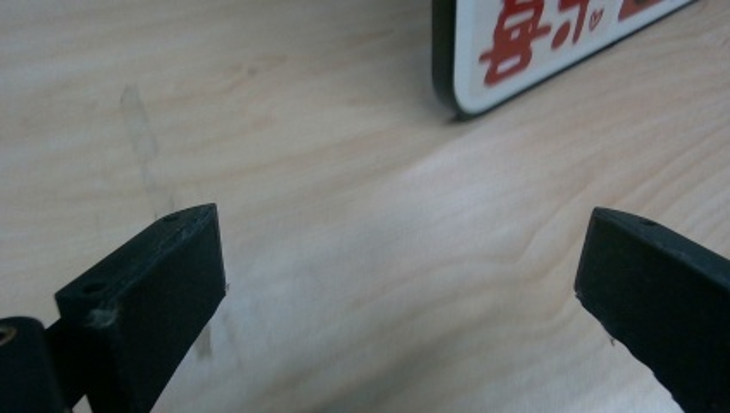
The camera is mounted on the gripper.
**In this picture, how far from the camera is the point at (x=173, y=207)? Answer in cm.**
15.7 cm

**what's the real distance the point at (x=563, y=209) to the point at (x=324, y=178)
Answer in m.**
0.109 m

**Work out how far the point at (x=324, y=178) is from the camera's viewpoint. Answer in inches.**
6.7 in

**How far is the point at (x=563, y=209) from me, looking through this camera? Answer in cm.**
16.8 cm

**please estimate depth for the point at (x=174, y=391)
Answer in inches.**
4.7 in

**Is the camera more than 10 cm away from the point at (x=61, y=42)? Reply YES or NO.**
YES

